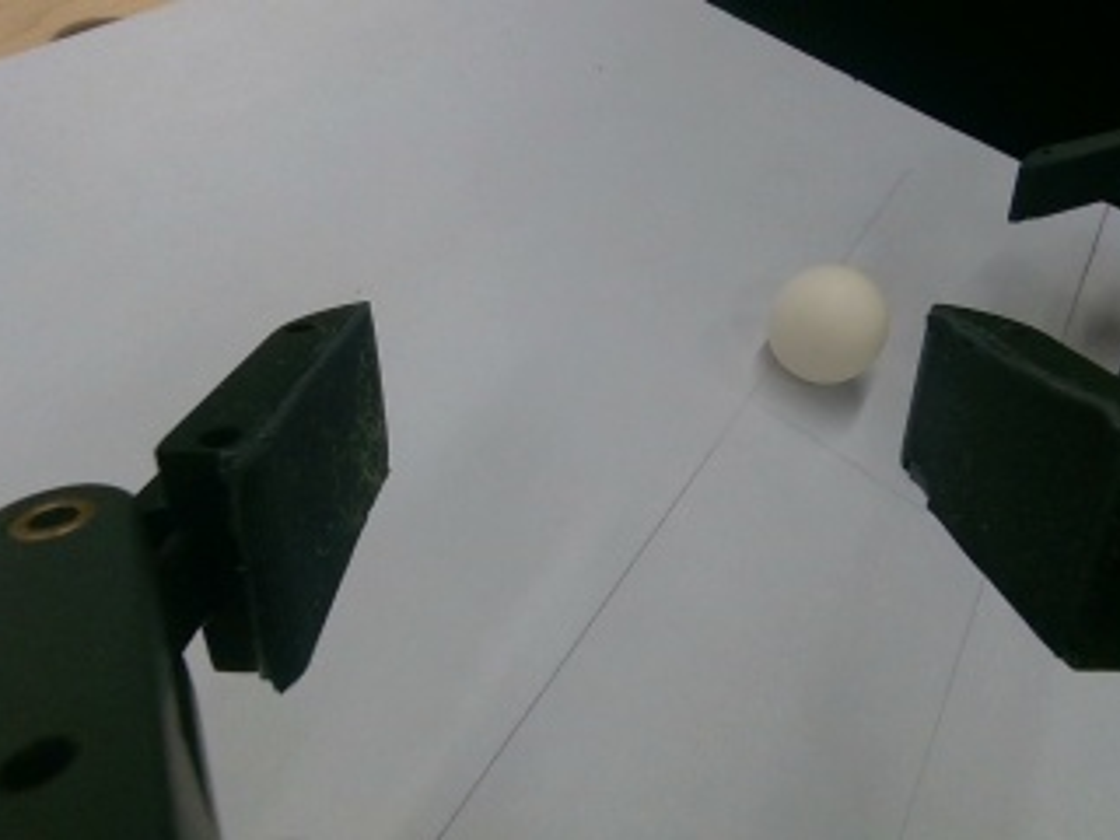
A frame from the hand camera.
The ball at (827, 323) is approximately 3.8 centimetres in width.
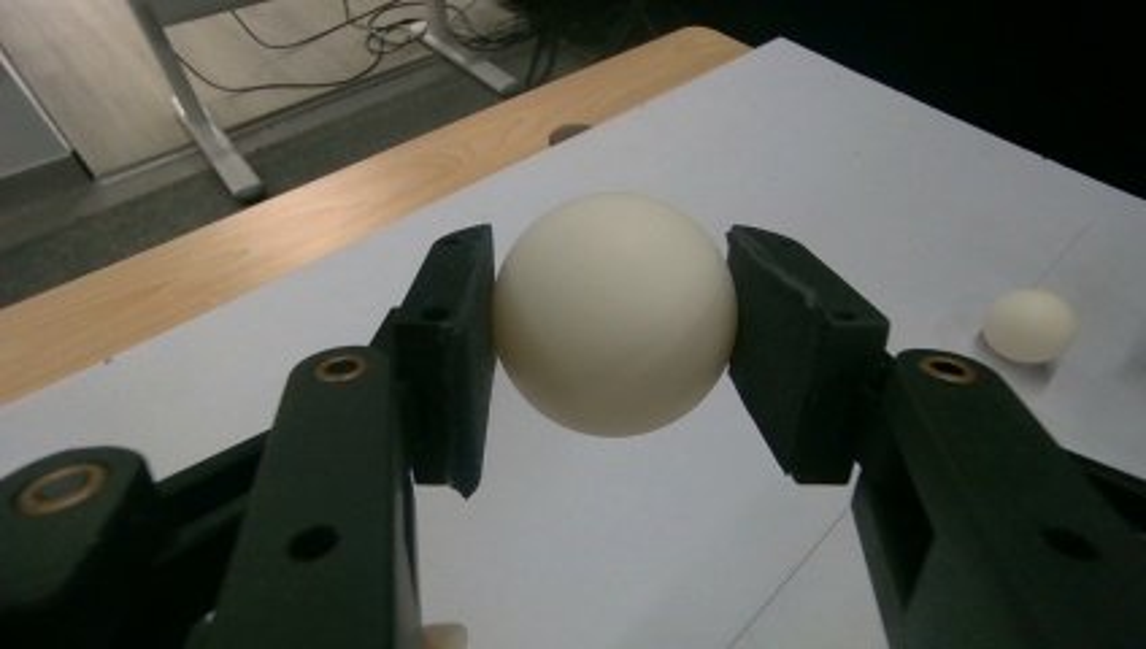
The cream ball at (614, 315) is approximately 4.3 centimetres in width.
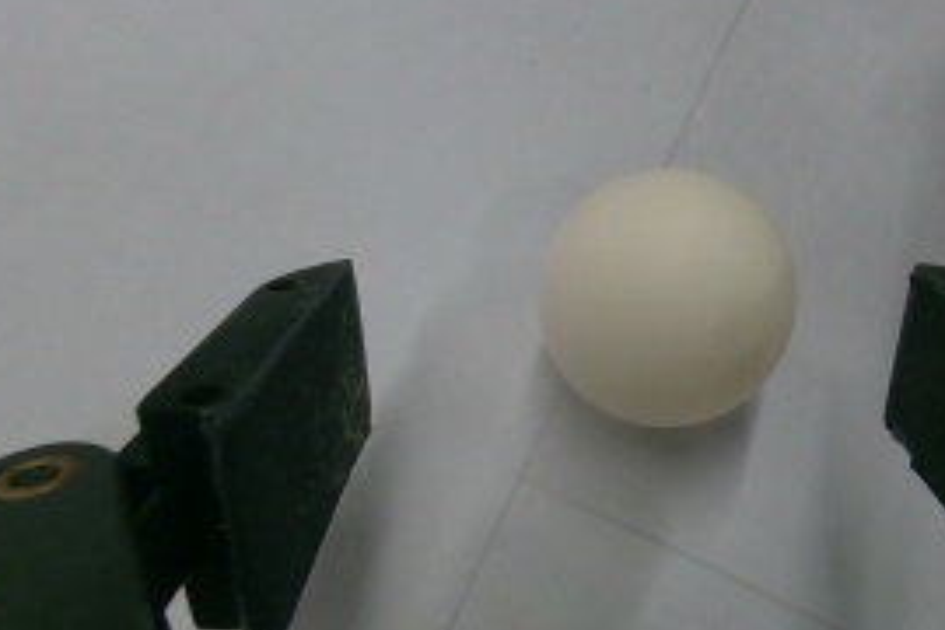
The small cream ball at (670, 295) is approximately 3.7 centimetres in width.
